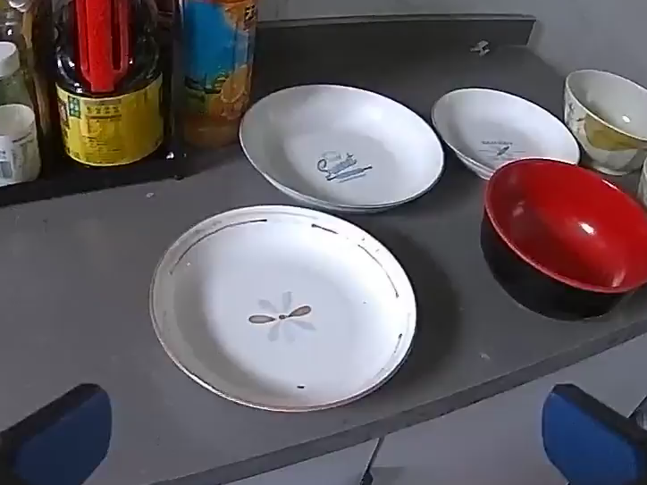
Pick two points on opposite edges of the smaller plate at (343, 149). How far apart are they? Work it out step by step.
Physical size ≈ 20.6 cm
Edges: (240, 126), (440, 169)
Size in the image = sqrt((440 - 240)^2 + (169 - 126)^2) = 205 px
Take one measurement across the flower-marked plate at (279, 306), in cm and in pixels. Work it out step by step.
Physical size ≈ 20.3 cm
Edges: (151, 291), (414, 326)
Size in the image = sqrt((414 - 151)^2 + (326 - 291)^2) = 265 px
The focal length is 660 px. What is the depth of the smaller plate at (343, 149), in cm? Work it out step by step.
Depth = focal length * physical size / size in the image = 660 * 20.6 / 205 = 66.3 cm
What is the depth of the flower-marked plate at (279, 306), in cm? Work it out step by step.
Depth = focal length * physical size / size in the image = 660 * 20.3 / 265 = 50.6 cm
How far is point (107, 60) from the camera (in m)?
0.525
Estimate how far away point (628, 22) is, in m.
1.083
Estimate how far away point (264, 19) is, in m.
0.800
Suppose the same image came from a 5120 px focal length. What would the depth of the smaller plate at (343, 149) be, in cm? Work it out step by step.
Depth = focal length * physical size / size in the image = 5120 * 20.6 / 205 = 514.5 cm
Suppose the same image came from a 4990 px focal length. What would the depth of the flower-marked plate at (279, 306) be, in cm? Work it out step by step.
Depth = focal length * physical size / size in the image = 4990 * 20.3 / 265 = 382.3 cm
